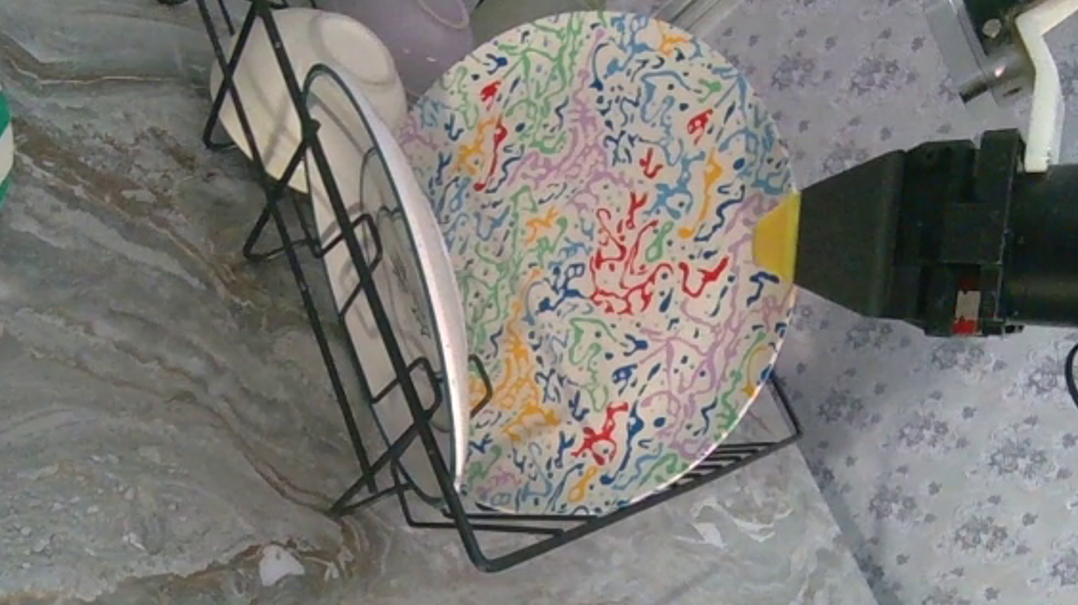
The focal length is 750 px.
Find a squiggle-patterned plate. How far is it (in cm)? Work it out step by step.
Position in the image: (598, 159)
Endpoints: (569, 16), (656, 487)
Size in pixels = √((656 - 569)² + (487 - 16)²) = 479 px
Physical size ≈ 23.8 cm
Distance from the camera = focal length × physical size / size in pixels = 750 × 23.8 / 479 = 37.3 cm
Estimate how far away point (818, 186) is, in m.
0.284
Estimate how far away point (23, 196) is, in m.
0.344
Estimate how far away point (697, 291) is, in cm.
34.4
